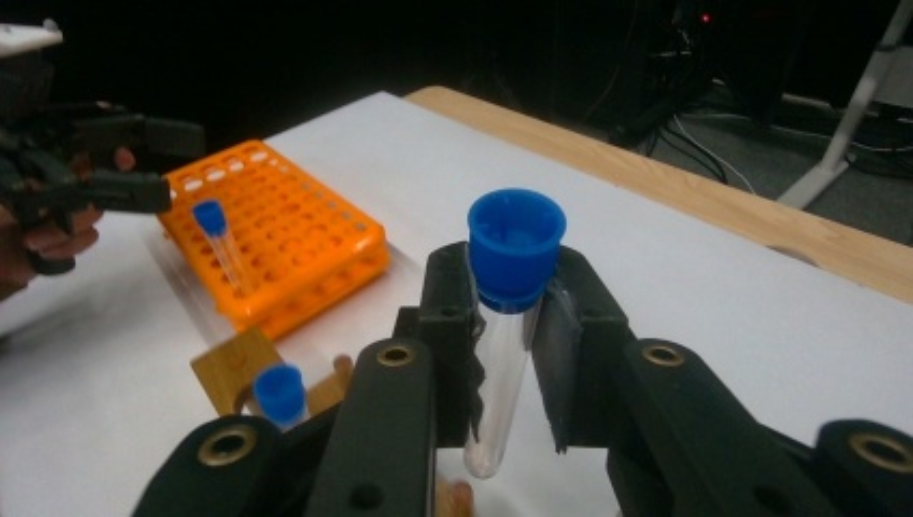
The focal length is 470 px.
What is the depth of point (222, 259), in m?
0.29
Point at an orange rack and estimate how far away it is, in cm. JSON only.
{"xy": [281, 231], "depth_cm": 37.1}
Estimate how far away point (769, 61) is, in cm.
147.1
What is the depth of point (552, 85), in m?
1.59
